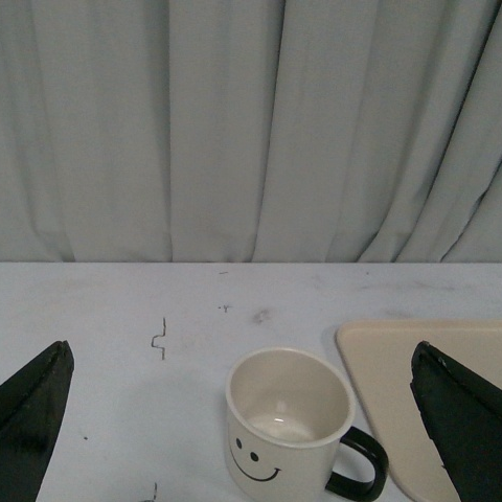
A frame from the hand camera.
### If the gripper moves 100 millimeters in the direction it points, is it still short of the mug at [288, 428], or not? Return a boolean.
true

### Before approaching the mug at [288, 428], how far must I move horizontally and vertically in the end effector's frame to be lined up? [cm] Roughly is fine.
8 centimeters right, then 26 centimeters down

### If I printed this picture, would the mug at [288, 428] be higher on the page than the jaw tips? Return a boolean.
false

